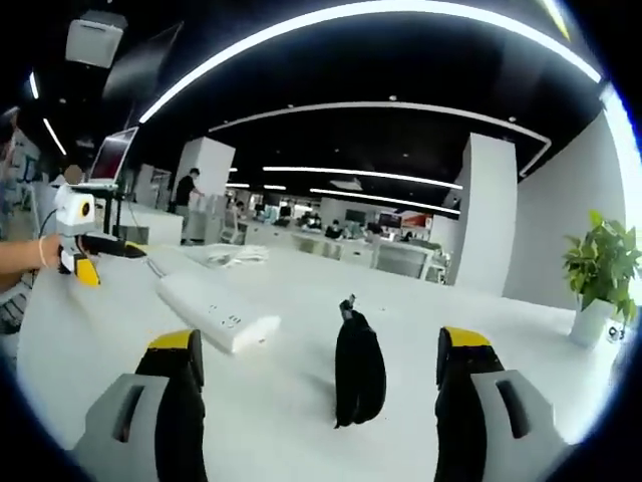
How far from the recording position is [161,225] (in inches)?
65.55

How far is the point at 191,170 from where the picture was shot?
3.75m

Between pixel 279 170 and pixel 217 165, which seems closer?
pixel 217 165

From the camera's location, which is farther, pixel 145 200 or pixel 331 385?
pixel 145 200

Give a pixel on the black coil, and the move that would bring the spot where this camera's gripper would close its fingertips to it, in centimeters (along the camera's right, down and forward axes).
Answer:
(358, 367), offset (1.2, 2.1, -1.7)

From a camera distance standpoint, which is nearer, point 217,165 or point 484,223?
point 484,223

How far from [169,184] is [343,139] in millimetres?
4309

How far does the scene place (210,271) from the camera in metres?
0.48

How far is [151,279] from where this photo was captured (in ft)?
1.04

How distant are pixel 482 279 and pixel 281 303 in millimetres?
2299

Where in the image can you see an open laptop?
[113,157]

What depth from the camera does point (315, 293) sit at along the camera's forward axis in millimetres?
499

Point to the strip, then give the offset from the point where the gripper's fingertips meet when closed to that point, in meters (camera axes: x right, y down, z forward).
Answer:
[216,306], offset (-0.153, 0.035, 0.128)

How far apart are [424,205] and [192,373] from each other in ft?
17.53

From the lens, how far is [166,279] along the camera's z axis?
0.928ft

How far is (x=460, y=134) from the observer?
91.94 inches

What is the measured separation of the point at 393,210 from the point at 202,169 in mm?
4541

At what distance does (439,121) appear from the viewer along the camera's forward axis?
7.505 feet

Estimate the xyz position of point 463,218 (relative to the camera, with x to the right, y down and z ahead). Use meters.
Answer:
(1.690, -0.260, 2.064)

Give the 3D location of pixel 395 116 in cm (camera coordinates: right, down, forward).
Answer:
(112.1, -182.8, 260.8)
